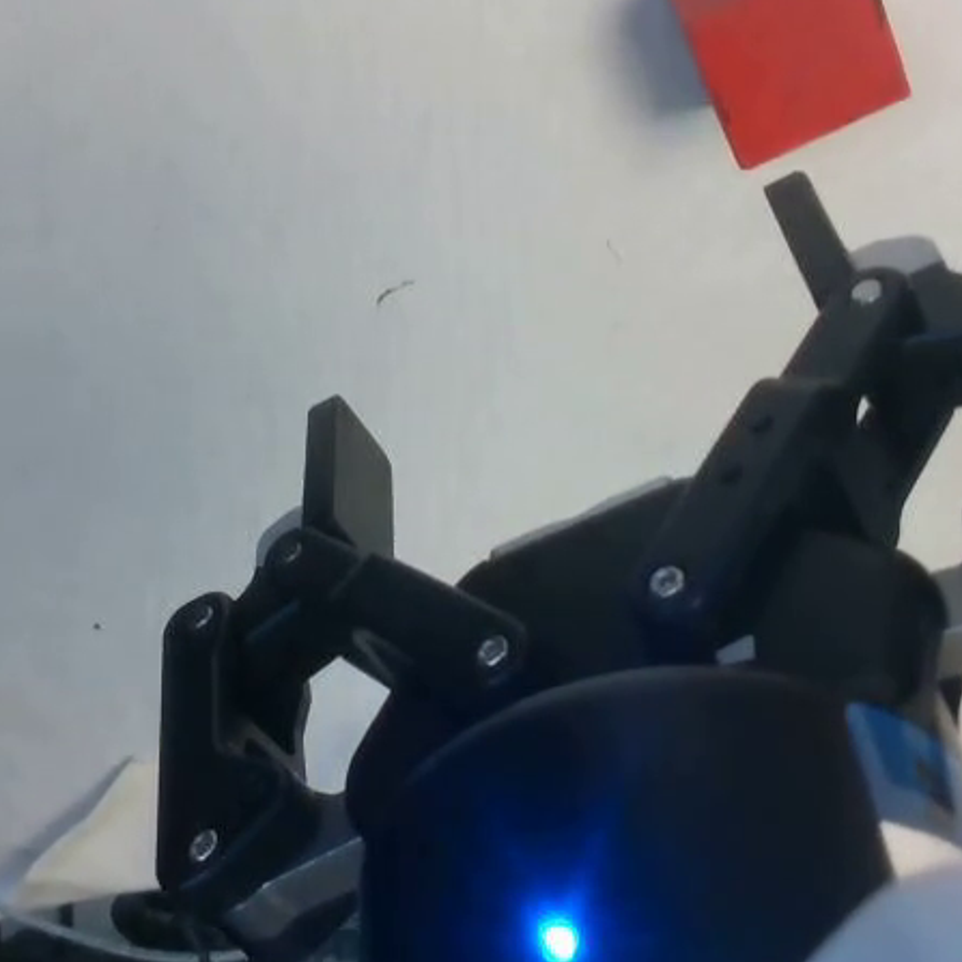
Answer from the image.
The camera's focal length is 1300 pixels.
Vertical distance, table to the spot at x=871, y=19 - 2in
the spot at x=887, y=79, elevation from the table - 2in
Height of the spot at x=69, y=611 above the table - 0in
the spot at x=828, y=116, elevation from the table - 2in
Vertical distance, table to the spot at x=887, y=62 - 2in
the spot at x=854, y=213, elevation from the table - 0in
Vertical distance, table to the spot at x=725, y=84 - 2in
